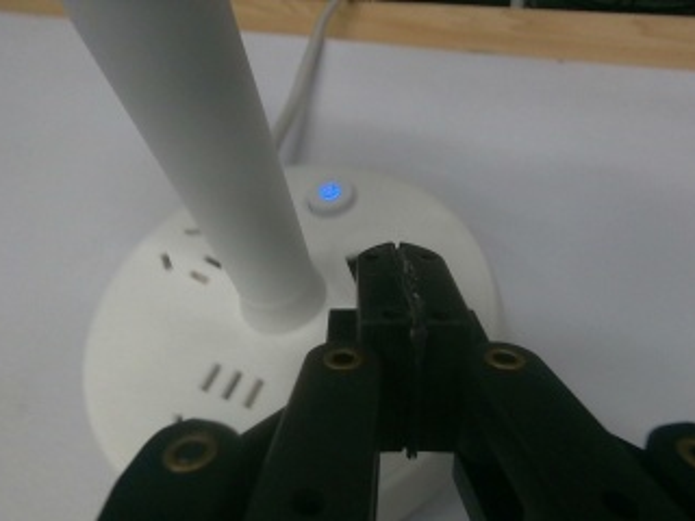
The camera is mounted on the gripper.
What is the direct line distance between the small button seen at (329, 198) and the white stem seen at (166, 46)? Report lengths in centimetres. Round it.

9 centimetres.

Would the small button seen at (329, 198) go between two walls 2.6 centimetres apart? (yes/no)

Yes.

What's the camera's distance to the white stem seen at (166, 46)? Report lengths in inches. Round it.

3 inches.

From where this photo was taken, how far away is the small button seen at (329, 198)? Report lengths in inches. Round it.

6 inches.

